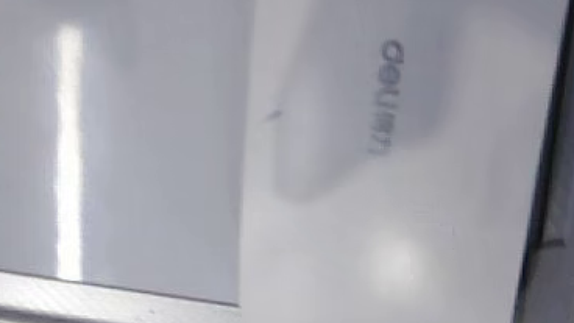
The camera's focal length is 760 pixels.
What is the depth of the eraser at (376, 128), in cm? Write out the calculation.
True size ≈ 6.2 cm
Edge pixels: (250, 115), (542, 146)
Size in pixels = √((542 − 250)² + (146 − 115)²) = 294 px
Distance from the camera = focal length × true size ÷ size in pixels = 760 × 6.2 ÷ 294 = 16.0 cm
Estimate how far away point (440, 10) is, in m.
0.15
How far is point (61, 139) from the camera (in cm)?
21.5
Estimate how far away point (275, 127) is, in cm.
16.5
